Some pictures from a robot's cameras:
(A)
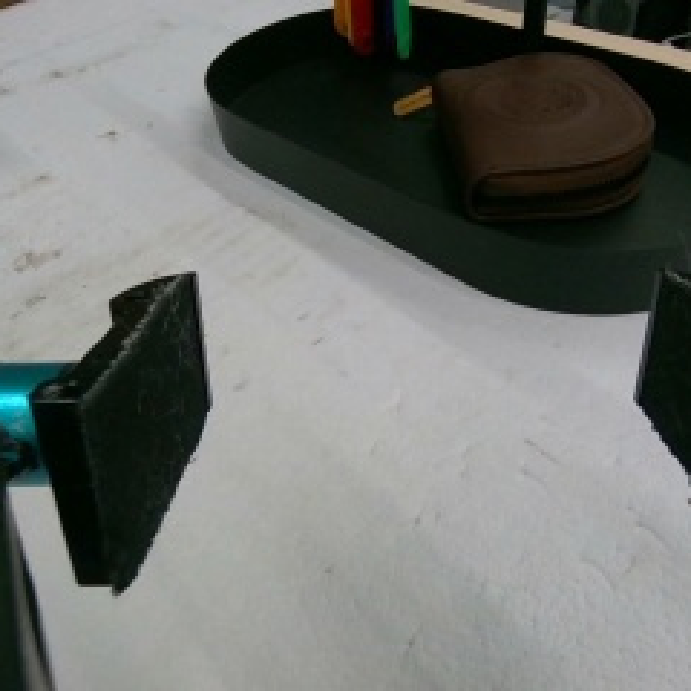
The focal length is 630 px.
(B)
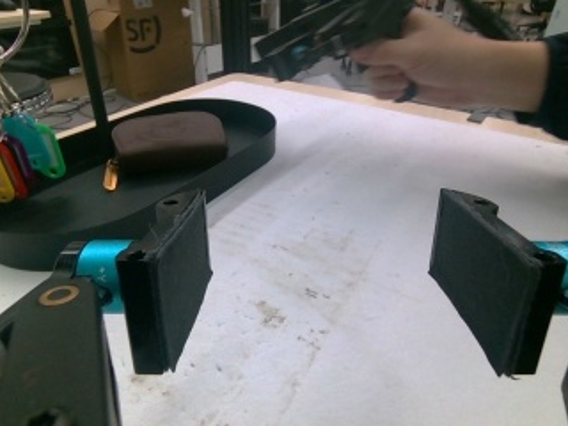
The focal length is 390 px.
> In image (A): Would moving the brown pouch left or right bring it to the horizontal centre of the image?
left
